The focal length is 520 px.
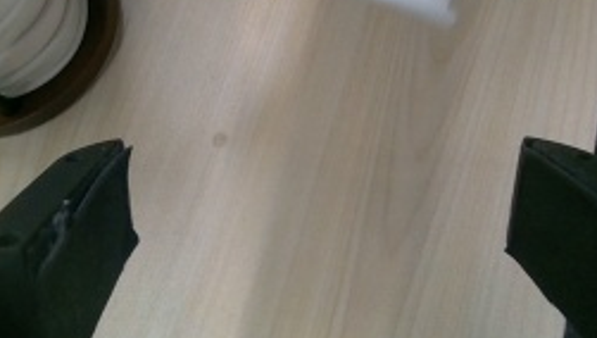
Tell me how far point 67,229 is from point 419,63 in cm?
18.4

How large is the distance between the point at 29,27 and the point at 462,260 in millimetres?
184

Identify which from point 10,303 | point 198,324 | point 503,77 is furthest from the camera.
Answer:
point 503,77

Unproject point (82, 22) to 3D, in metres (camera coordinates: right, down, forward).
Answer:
(-0.089, -0.060, 0.203)

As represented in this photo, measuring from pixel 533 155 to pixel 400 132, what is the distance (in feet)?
0.448

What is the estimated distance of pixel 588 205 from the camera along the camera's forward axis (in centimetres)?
7.0

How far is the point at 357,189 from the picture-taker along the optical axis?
213mm

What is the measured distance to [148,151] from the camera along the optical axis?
0.695ft

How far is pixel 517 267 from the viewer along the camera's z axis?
0.687 feet

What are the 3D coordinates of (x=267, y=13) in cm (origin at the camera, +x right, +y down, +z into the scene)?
(-1.4, -7.0, 22.6)

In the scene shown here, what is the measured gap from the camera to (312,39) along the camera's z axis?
0.225 m

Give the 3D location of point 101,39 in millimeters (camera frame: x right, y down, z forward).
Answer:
(-82, -54, 208)

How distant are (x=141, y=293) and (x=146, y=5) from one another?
0.124 metres

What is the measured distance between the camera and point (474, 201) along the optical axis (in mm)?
214

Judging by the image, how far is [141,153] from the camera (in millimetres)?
211

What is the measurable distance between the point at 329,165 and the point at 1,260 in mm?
161

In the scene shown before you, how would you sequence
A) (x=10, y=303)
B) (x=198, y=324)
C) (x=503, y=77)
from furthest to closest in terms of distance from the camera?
1. (x=503, y=77)
2. (x=198, y=324)
3. (x=10, y=303)

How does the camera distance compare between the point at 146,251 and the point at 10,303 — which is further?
the point at 146,251

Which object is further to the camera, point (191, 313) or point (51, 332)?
point (191, 313)

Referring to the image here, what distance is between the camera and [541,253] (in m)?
0.082

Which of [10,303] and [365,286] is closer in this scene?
[10,303]

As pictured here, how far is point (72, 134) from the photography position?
0.693 ft

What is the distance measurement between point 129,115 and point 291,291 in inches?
3.88
